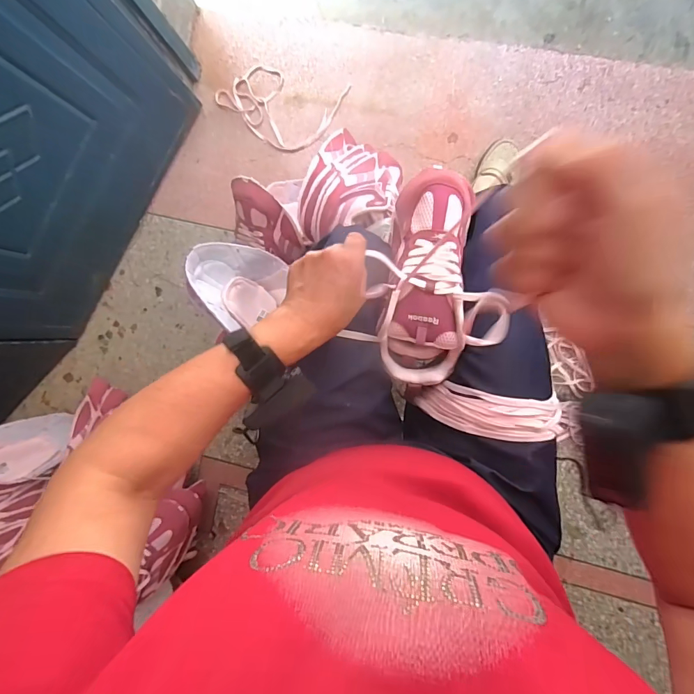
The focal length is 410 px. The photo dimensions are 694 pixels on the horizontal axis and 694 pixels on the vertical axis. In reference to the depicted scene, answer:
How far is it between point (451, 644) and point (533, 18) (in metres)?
1.242

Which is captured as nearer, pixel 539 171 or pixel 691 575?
pixel 539 171

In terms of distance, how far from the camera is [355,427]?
1.605 feet

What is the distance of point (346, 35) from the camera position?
3.190 ft

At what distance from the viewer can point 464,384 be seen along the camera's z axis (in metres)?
0.484

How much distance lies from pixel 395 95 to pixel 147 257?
2.295ft

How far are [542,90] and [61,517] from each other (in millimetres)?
1128

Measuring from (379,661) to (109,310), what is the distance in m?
1.060

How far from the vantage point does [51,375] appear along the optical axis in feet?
3.471

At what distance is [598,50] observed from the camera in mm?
934

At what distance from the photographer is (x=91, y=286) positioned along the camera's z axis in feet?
3.164

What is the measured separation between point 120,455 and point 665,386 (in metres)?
0.336

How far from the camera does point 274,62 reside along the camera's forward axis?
0.990 metres

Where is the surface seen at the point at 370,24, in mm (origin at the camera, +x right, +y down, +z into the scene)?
(57, -784, 997)

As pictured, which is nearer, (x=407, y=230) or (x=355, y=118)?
(x=407, y=230)

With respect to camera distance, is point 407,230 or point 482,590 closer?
point 482,590

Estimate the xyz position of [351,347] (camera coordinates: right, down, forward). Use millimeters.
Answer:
(5, 0, 470)

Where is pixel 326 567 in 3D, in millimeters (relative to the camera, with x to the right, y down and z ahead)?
(-11, 116, 216)

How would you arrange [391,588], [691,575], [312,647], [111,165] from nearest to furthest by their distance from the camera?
[312,647], [391,588], [691,575], [111,165]

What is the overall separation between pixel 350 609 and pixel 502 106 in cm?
104.6

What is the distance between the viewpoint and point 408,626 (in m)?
0.197

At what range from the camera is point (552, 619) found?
205 millimetres

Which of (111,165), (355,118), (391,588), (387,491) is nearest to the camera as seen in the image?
(391,588)
